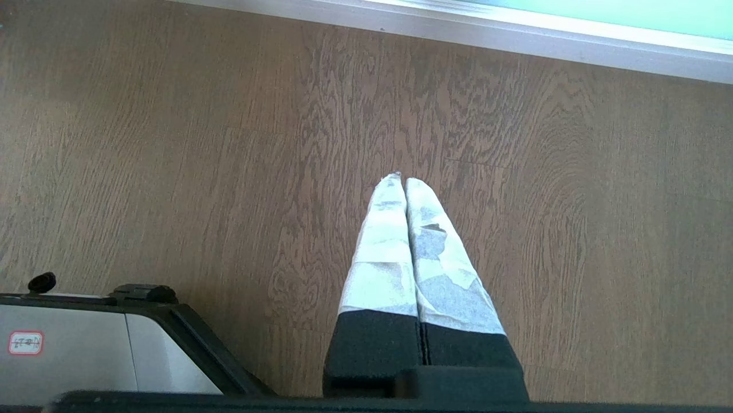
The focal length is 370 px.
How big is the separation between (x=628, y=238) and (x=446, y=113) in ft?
1.256

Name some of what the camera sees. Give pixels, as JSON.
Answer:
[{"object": "small red-bordered label", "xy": [24, 342]}]

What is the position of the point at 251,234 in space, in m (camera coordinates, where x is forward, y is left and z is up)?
(0.620, 0.200, -0.046)

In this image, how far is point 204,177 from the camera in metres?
0.632

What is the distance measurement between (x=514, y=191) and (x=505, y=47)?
262 millimetres

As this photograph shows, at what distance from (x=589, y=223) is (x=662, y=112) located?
0.818 feet

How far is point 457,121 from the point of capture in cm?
64.9

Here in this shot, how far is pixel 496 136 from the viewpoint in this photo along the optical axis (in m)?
0.648

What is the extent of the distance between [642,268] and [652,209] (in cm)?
10.6

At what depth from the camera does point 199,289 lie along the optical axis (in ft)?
1.992

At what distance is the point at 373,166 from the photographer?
2.094 ft

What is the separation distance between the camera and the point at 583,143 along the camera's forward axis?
2.136 feet

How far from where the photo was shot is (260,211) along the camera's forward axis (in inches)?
24.63

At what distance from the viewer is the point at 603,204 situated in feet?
2.103

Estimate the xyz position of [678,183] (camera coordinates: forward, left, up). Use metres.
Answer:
(0.649, -0.547, 0.041)
